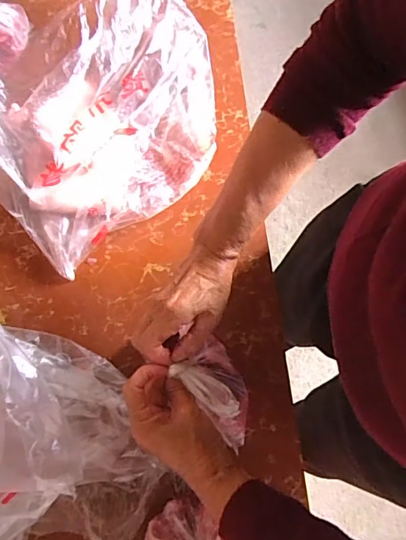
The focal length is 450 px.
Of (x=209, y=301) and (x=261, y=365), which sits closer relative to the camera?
(x=209, y=301)

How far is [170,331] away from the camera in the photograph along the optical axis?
1.333ft

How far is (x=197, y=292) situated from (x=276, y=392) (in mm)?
194

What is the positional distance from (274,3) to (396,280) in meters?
1.36

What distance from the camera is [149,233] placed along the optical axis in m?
0.56

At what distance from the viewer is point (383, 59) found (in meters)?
0.33

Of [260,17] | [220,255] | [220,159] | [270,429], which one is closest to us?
[220,255]

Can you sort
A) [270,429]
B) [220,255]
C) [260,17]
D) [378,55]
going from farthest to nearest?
[260,17], [270,429], [220,255], [378,55]

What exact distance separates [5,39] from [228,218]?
38.3 centimetres

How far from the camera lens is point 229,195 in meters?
0.41

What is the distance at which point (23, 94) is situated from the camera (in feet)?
1.92

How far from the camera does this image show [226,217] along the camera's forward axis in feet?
1.35

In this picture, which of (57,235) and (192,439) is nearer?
(192,439)

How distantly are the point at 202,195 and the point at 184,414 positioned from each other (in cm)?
28.1

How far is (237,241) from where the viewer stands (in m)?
0.42

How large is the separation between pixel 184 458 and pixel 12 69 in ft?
1.67

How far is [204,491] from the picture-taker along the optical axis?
36.7cm

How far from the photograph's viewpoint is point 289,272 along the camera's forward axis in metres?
0.62

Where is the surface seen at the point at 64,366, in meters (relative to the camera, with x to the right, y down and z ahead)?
(-0.161, 0.113, 0.505)

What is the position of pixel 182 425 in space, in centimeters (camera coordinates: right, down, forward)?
(-1.9, 13.6, 39.0)

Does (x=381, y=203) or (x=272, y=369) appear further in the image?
(x=272, y=369)

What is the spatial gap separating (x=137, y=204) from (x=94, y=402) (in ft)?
0.75

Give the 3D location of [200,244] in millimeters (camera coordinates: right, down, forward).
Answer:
(-4, -23, 433)
